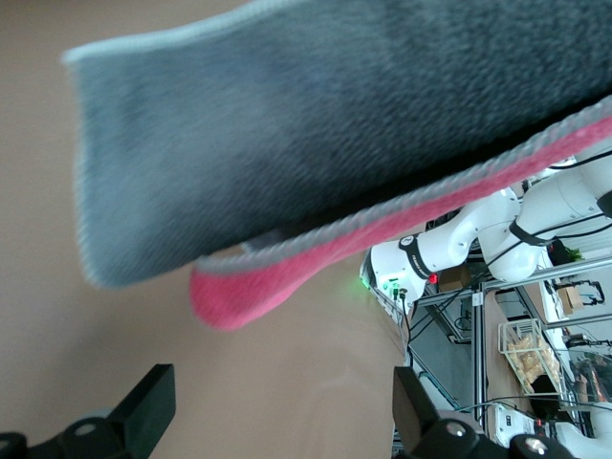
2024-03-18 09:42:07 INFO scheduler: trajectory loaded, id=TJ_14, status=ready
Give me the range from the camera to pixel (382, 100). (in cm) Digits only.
13.2
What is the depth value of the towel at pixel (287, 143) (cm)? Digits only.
13.9
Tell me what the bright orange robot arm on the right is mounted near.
The robot arm on the right is white, not orange, and it's mounted near a metal frame.
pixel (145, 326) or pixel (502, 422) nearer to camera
pixel (145, 326)
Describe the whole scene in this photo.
Folded grey and pink cloths hang across the top of the view, above a plain tan surface. Two black gripper fingers show at the bottom edge. On the right, a white robot arm stands among metal framing, cables and a white wire basket.
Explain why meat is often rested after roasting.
Resting lets the juices settle back into the meat, so less is lost when it's carved.
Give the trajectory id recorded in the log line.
TJ_14
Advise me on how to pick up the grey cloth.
Pinch a folded edge gently.
